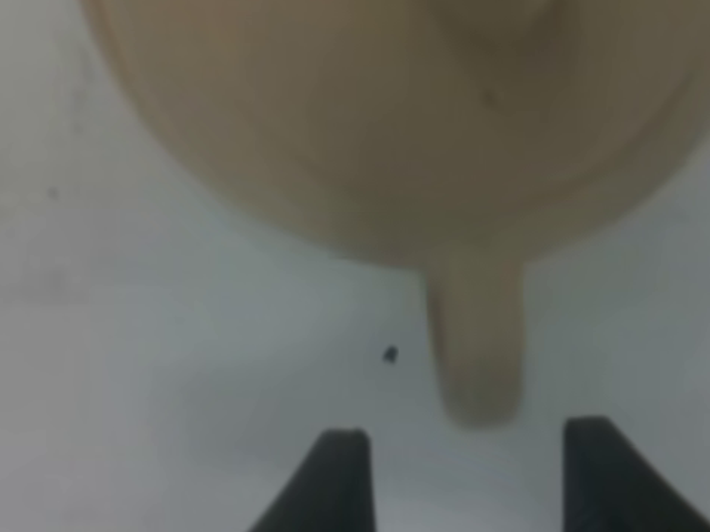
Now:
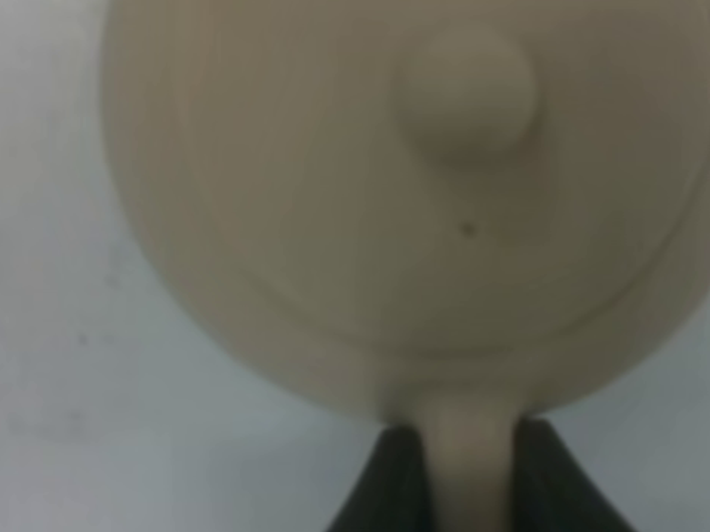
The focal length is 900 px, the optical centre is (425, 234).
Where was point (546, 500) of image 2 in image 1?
on the gripper
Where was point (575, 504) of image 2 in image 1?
on the gripper
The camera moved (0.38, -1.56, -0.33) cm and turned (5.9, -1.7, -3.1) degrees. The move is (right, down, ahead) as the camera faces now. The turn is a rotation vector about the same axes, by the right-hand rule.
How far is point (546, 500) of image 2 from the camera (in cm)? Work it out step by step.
Same point in image 1: it moves with the camera, so can't triangulate
Depth by eye ≈ 9.3 cm
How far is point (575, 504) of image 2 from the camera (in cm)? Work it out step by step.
Same point in image 1: it moves with the camera, so can't triangulate
Depth by eye ≈ 9.2 cm
